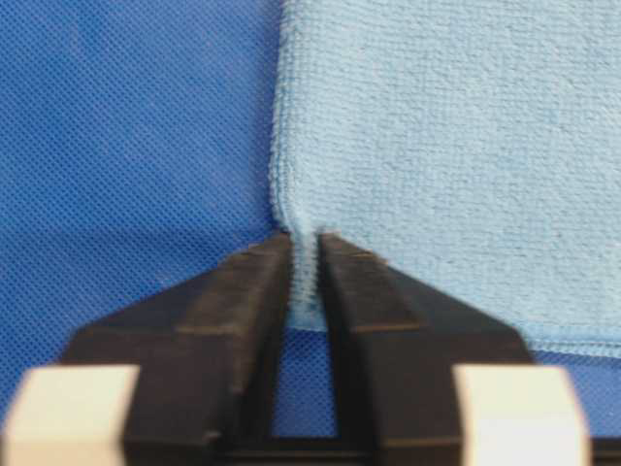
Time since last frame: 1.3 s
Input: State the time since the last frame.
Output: The time since the last frame is 1.3 s.
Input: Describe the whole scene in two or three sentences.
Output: A light blue towel lies on a darker blue, fabric-like surface and fills most of the right side of the view. Two dark gripper fingers with pale sections reach in from the bottom and meet around the towel's lower left corner.
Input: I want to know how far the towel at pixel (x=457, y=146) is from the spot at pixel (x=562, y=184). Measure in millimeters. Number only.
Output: 29
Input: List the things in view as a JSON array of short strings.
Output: ["light blue towel", "dark blue fabric-like surface", "dark gripper fingers with pale sections"]
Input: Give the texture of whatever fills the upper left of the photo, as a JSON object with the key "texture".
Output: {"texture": "fine, regular pattern of small dots"}
